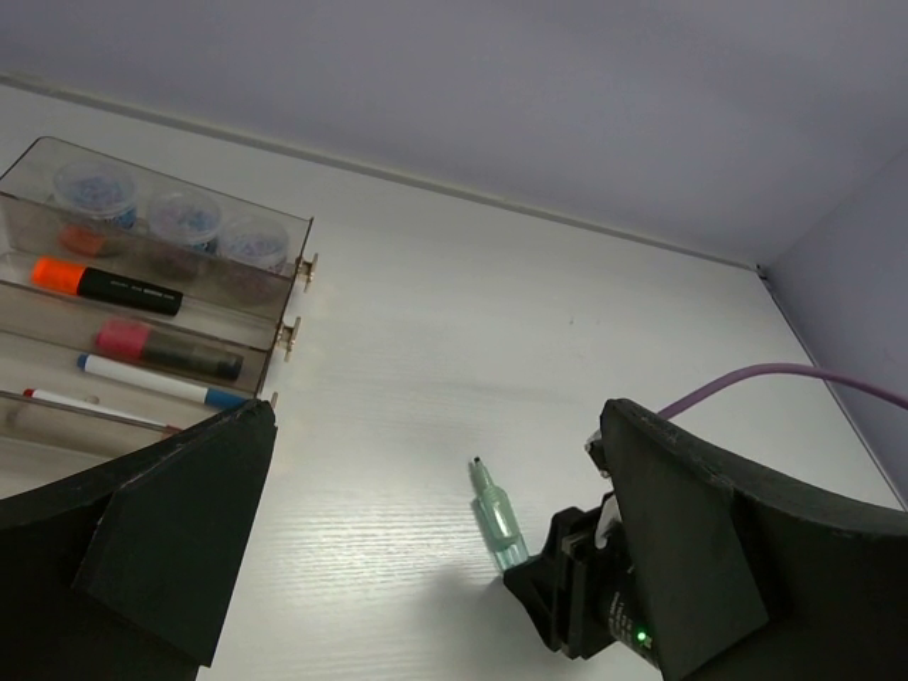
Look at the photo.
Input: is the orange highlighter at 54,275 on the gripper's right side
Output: No
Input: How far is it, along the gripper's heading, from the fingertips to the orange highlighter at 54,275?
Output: 22.7 cm
